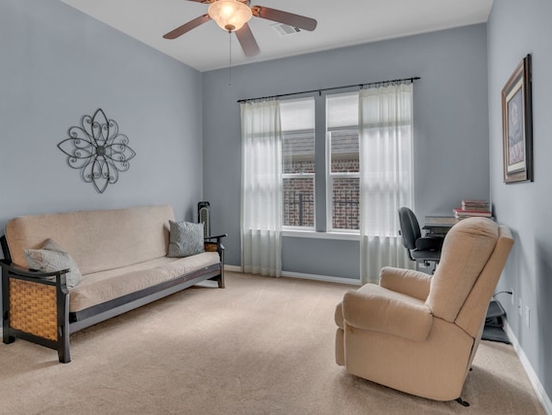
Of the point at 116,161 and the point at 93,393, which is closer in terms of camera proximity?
the point at 93,393

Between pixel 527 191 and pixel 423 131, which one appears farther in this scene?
pixel 423 131

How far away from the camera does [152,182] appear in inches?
177

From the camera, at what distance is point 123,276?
9.93 feet

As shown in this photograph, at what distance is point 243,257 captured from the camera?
4.97 metres

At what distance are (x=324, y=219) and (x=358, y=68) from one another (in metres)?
1.99

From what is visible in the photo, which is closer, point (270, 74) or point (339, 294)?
point (339, 294)

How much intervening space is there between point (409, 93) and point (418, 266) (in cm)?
204

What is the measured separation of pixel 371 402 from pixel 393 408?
121mm

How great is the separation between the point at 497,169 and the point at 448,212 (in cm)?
78

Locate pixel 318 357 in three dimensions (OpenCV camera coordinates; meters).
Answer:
(0.31, 1.09, 2.45)

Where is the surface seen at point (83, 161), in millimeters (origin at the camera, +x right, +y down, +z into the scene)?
(-2037, -485, 3649)

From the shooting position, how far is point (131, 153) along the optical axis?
4.19 m

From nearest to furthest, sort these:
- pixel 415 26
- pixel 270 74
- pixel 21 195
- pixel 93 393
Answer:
pixel 93 393, pixel 21 195, pixel 415 26, pixel 270 74

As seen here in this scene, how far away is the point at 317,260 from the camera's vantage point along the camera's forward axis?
461 cm

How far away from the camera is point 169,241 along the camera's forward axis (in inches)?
168

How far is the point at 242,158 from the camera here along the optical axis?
4.95 metres

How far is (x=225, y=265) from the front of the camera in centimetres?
521

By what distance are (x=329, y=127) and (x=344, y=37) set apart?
1090 mm

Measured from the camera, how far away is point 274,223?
15.6ft

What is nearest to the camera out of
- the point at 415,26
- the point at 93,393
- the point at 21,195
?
the point at 93,393

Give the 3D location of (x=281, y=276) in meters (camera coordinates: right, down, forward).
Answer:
(0.09, 0.97, 4.77)

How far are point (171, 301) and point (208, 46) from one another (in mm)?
3186
